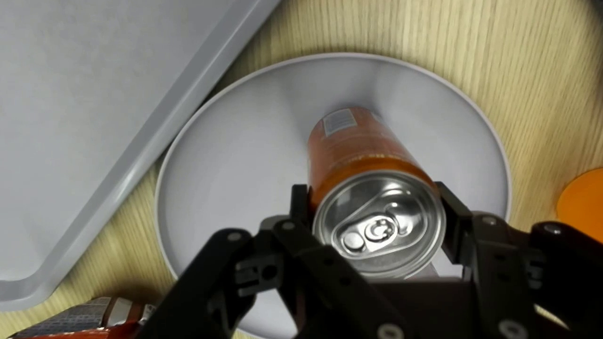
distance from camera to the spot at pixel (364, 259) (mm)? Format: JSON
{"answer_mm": 148}

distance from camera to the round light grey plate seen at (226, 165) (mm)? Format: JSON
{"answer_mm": 247}

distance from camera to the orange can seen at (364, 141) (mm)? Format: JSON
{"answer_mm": 161}

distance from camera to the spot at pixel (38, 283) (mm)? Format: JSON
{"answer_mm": 278}

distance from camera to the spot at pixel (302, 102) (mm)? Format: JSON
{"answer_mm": 228}

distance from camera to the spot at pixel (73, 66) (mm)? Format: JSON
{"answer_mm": 213}

